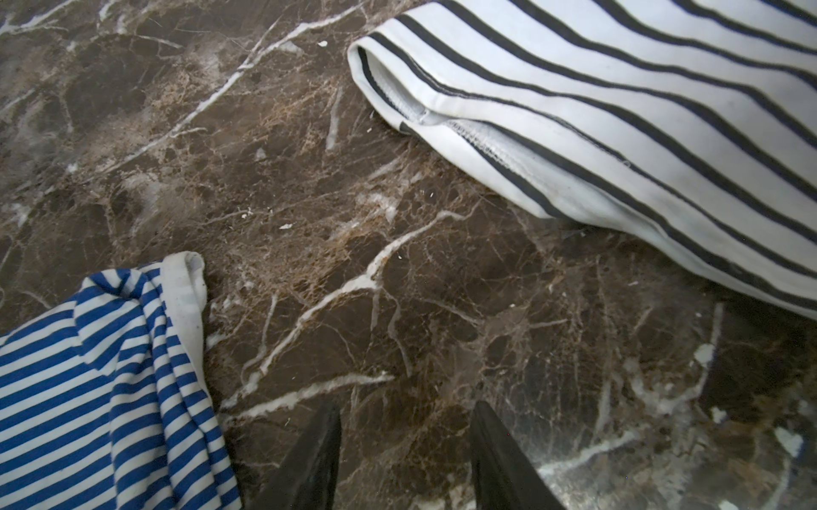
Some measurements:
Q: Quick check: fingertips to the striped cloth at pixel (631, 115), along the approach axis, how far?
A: The approach depth from the fingertips to the striped cloth at pixel (631, 115) is about 8.5 cm.
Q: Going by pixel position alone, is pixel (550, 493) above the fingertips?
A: No.
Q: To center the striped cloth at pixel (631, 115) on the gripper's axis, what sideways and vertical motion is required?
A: The sideways and vertical offset from the gripper's axis to the striped cloth at pixel (631, 115) is 10.6 cm right and 8.2 cm up.
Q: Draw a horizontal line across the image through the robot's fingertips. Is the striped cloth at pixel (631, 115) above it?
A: Yes.
